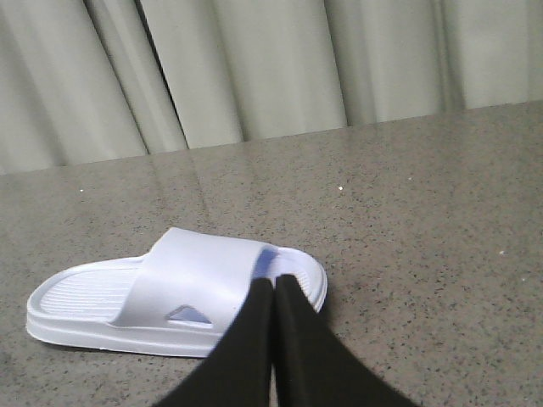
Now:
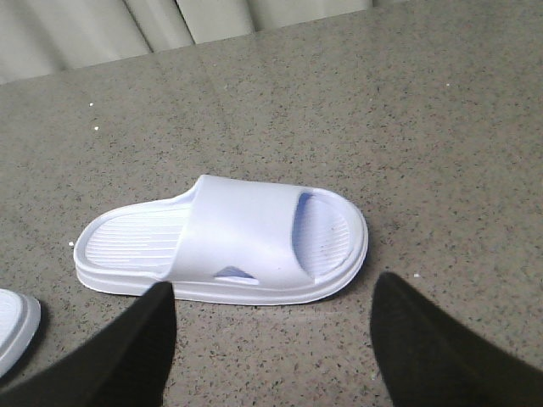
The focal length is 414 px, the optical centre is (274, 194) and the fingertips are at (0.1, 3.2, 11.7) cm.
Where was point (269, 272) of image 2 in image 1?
[224, 312]
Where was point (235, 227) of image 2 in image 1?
[194, 268]
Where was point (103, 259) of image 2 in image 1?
[57, 309]
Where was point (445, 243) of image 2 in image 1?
[405, 301]
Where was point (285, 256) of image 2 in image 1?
[241, 296]
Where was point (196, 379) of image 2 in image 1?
out of view
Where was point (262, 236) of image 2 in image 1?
[220, 277]
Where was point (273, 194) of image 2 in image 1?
[236, 245]
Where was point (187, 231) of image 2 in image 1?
[144, 271]
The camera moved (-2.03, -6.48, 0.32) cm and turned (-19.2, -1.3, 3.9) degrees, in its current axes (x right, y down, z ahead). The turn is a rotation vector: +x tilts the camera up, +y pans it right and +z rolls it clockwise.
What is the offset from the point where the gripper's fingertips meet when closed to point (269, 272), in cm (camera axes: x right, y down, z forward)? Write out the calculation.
Match in image 1: (224, 312)
Lens distortion: small
Corrected for the turn = (224, 312) rotated by (19.2, 1.3, -3.9) degrees = (238, 173)
Shift in y = 173 - 272 = -99 px
Pixels from centre = 173 - 194 = -21 px
Depth = (focal length · move down - pixels from centre · move ahead) / shift = (414 · (-6.48) - (-21) · 0.32) / (-99) = (-2682.72 - (-6.72)) / (-99) = -2676 / (-99) = 27.0 cm
Right of the camera = (x - centre x) · depth / focal length = (269 - 274) · 27.0 / 414 = -0.3 cm
Down from the camera = (y - centre y) · depth / focal length = (272 - 194) · 27.0 / 414 = 5.1 cm
From the fingertips = (right, down, depth) - fingertips = (-0.3, 5.1, 27.0) - (0.1, 3.2, 11.7) = (-0.4, 1.9, 15.3) cm
Between the fingers? no
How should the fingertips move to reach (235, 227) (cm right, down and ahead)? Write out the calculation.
Match in image 1: (194, 268)
Lens distortion: small
Corrected for the turn = (194, 268) rotated by (19.2, 1.3, -3.9) degrees = (205, 133)
Shift in y = 133 - 227 = -94 px
Pixels from centre = 133 - 194 = -61 px
Depth = (focal length · move down - pixels from centre · move ahead) / shift = (414 · (-6.48) - (-61) · 0.32) / (-94) = (-2682.72 - (-19.52)) / (-94) = -2663.2 / (-94) = 28.3 cm
Right of the camera = (x - centre x) · depth / focal length = (235 - 274) · 28.3 / 414 = -2.7 cm
Down from the camera = (y - centre y) · depth / focal length = (227 - 194) · 28.3 / 414 = 2.3 cm
From the fingertips = (right, down, depth) - fingertips = (-2.7, 2.3, 28.3) - (0.1, 3.2, 11.7) = (-2.8, -0.9, 16.6) cm
Between the fingers? no
